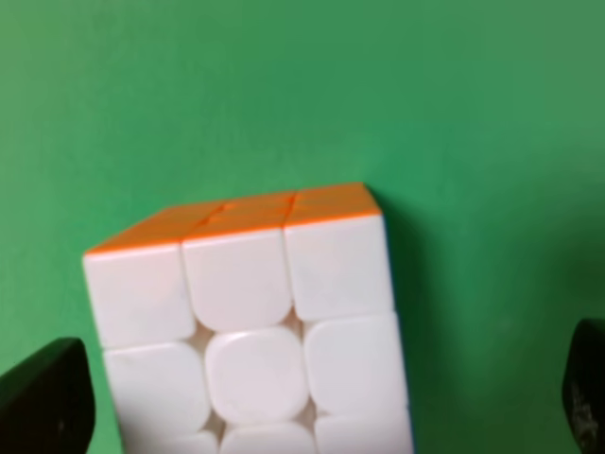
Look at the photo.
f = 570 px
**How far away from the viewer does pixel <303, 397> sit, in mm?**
116mm

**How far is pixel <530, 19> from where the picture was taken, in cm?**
15.7cm

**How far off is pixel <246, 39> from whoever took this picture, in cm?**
15.9cm

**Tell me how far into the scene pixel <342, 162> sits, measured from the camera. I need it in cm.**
16.4cm

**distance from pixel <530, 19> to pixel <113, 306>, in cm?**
13.0cm

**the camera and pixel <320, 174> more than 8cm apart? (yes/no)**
yes

